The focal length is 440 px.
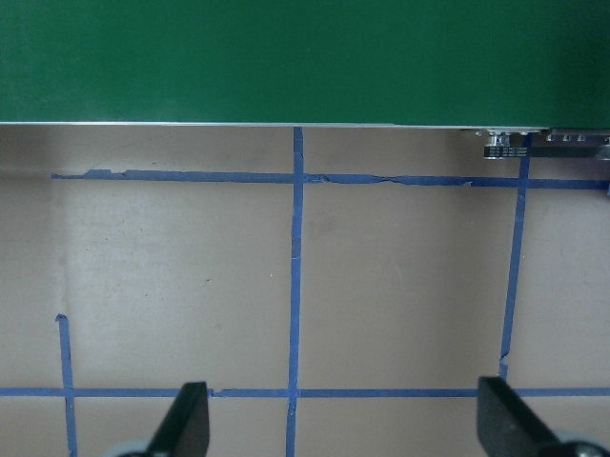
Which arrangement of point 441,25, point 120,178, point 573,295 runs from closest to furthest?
point 441,25 → point 120,178 → point 573,295

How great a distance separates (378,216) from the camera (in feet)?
1.544

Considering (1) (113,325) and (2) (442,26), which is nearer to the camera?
(2) (442,26)

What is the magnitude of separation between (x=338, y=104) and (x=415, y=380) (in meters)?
0.322

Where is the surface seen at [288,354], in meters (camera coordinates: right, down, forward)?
(-0.021, 0.141, 0.494)

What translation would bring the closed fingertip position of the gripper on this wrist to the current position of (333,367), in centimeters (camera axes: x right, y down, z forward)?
(1.8, 9.8, 33.8)

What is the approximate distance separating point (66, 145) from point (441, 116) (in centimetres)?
36.3

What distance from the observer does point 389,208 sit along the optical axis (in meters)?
0.470

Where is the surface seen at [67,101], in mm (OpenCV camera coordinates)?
(-200, -106, 368)

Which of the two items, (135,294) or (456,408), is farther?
(456,408)

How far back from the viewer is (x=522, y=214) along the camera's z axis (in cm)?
47.7

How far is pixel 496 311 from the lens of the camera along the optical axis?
0.495 m

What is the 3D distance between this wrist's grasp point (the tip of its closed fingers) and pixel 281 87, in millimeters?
280

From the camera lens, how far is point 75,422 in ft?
1.633

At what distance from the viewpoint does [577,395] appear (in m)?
0.517

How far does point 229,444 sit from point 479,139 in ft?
1.435

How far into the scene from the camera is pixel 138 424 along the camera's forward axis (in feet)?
1.644

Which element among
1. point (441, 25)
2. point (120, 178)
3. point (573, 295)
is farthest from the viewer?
point (573, 295)

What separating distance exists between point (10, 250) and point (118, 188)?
13.3 centimetres

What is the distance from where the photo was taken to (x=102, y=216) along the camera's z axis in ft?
1.505

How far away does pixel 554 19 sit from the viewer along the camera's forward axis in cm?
37.4

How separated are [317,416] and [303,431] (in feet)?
0.082

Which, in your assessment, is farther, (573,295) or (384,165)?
(573,295)

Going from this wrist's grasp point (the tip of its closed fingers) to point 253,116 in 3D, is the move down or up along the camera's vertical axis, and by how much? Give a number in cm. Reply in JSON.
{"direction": "up", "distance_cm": 15.3}

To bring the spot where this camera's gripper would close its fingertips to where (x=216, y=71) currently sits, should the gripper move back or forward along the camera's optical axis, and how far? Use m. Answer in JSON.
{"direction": "forward", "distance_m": 0.211}

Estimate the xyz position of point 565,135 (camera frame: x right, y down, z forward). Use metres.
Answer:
(0.229, -0.083, 0.392)

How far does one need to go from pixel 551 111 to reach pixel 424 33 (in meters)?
0.130
